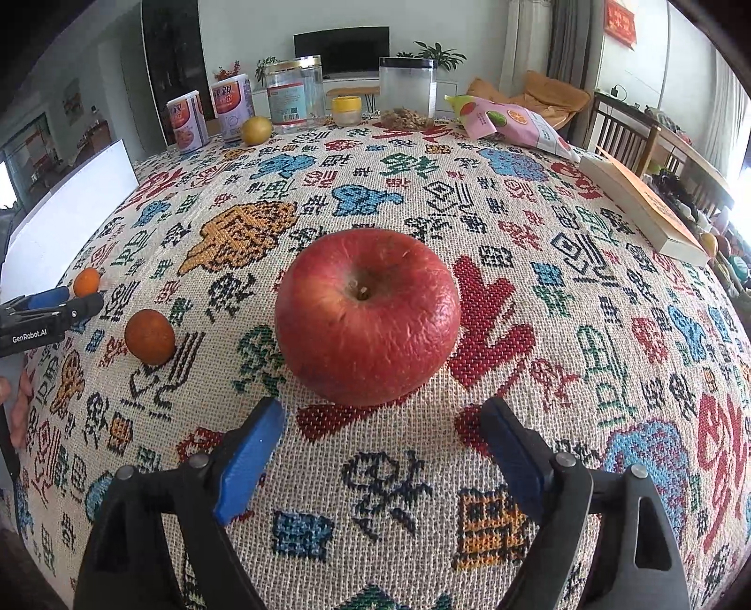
Question: Can I get the width of the red apple at x=366, y=316?
Answer: 64 mm

Question: The yellow-green fruit at x=256, y=130 is how far from the red apple at x=366, y=316?
Answer: 404 mm

Question: Which lies at a shorter distance from the camera: the yellow-green fruit at x=256, y=130 or the red apple at x=366, y=316?
Answer: the red apple

